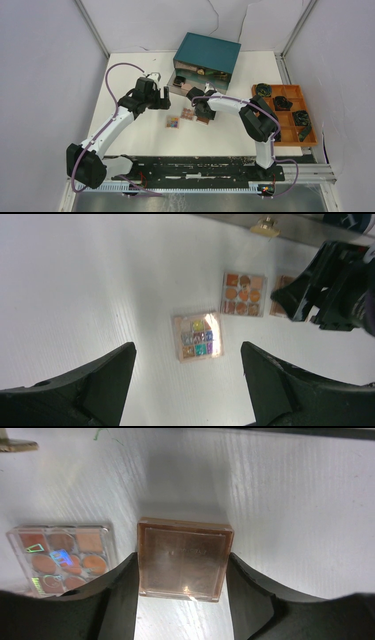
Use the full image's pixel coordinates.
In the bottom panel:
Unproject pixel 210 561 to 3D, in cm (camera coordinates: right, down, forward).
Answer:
(1.8, 2.0, 14.4)

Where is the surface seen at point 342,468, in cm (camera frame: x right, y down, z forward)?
(10.0, -4.2, 12.1)

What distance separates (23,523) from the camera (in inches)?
5.44

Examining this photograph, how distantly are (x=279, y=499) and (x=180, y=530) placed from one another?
7.1 centimetres

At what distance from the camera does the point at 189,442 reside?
0.115 meters

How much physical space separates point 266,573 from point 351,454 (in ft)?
0.322

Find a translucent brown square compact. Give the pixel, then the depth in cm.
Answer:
(183,558), 14.4 cm

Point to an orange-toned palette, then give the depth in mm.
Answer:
(62,556), 148 mm

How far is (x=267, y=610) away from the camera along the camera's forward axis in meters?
0.069

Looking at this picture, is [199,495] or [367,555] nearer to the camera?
[199,495]

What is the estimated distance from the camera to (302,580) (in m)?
0.162

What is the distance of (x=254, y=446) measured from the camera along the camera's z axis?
116 mm

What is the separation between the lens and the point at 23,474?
0.404ft

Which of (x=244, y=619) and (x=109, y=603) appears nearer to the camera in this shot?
(x=109, y=603)

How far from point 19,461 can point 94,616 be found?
0.118 m

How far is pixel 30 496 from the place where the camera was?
0.129 metres

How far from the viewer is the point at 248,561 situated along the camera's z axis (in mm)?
153

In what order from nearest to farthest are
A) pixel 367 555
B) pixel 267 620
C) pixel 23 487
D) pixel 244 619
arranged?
pixel 267 620 → pixel 244 619 → pixel 23 487 → pixel 367 555

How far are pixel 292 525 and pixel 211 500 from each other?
0.206 feet
